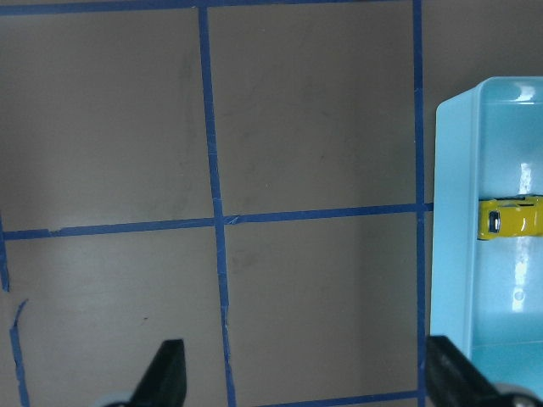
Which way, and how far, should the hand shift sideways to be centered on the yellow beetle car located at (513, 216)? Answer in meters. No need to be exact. right 0.25 m
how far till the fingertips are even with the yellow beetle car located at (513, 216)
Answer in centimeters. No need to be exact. 28 cm
